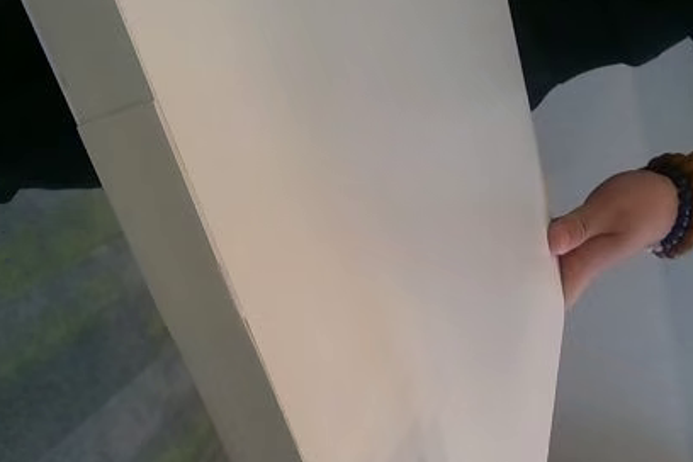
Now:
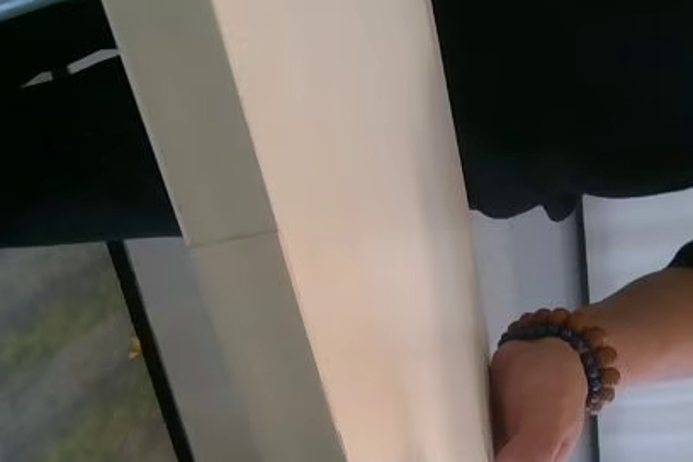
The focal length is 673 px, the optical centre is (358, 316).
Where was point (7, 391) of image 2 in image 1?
[160, 361]
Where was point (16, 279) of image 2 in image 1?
hidden
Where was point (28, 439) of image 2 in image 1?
[181, 405]
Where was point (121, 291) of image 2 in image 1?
hidden
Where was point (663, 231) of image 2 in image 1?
out of view
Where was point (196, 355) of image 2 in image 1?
hidden
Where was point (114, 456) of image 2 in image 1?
hidden
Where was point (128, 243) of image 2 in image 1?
hidden
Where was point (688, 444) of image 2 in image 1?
out of view
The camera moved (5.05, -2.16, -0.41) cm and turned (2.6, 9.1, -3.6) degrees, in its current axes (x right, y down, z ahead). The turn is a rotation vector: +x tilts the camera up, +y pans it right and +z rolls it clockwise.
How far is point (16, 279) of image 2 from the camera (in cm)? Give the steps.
Match in image 1: hidden, so can't triangulate
Depth by eye: about 119.7 cm
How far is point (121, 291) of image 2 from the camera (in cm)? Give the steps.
Match in image 1: hidden, so can't triangulate
Depth by eye: about 149.8 cm
